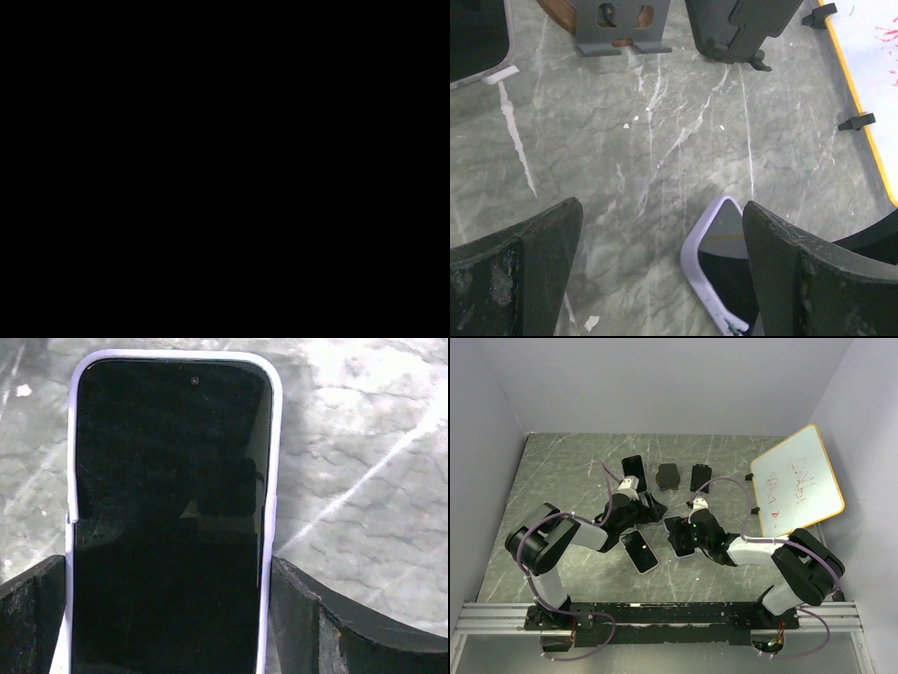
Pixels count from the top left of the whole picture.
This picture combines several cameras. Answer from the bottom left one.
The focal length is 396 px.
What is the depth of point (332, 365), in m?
0.15
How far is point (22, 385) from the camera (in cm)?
19.0
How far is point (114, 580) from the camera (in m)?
0.14
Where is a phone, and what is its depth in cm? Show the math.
Pixel: (170, 466)
Edge pixels: (66, 543), (273, 548)
Size in pixels = √((273 − 66)² + (548 − 543)²) = 207 px
True size ≈ 7.4 cm
Depth = focal length × true size / size in pixels = 396 × 7.4 / 207 = 14.2 cm
